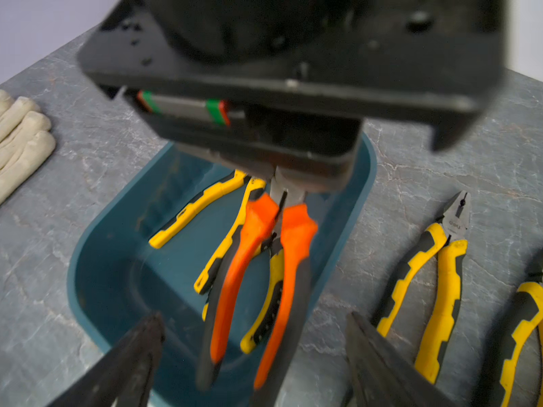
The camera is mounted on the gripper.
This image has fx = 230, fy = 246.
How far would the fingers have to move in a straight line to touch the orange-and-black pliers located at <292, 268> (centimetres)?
3.3 cm
